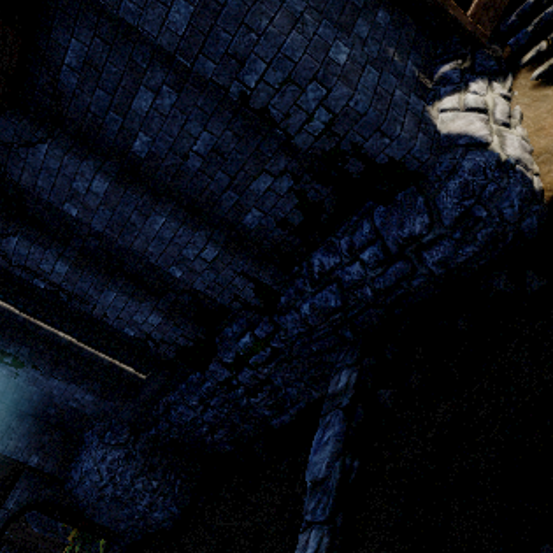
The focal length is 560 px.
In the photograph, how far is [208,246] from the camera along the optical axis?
23.6ft

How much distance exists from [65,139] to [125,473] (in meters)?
7.18

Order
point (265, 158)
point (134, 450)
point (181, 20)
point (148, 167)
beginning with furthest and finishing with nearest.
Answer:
point (134, 450) > point (148, 167) > point (265, 158) > point (181, 20)

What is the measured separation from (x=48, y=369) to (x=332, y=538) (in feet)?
25.5

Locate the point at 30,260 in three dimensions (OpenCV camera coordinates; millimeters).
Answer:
(-3482, -209, 8567)

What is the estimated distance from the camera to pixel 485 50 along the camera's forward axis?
266 inches

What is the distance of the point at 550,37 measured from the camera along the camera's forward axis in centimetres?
631

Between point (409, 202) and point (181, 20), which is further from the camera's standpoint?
point (409, 202)

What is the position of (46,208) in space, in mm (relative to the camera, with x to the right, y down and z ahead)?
(-3048, -909, 8037)

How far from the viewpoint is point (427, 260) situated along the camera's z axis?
5730mm

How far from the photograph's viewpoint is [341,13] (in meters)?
6.30

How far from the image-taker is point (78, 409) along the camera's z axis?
515 inches

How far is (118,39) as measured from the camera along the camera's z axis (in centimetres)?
577

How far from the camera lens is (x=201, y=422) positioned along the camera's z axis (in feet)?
34.5

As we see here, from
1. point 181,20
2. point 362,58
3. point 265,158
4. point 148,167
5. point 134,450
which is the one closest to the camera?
point 181,20

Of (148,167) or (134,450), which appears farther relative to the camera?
(134,450)

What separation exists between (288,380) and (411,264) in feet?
10.8

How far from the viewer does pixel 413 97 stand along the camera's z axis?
18.5 feet

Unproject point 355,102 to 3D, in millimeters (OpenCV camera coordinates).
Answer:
(747, -1567, 5113)

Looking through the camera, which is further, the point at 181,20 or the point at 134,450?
the point at 134,450

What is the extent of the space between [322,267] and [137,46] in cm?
305

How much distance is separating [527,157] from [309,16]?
251cm

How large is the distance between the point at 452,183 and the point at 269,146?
2011 mm
